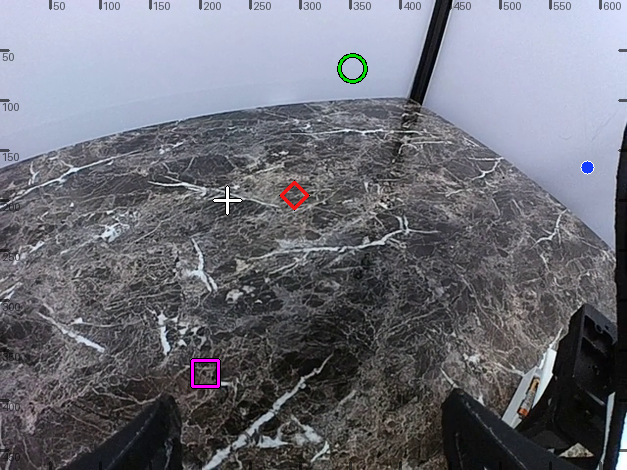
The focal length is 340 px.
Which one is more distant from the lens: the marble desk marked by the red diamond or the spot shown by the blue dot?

The spot shown by the blue dot.

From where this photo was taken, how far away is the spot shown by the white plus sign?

~381 mm.

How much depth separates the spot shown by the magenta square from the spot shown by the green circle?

~449 mm.

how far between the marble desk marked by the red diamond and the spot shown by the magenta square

~238 mm.

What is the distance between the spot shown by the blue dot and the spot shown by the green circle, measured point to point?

~551 mm.

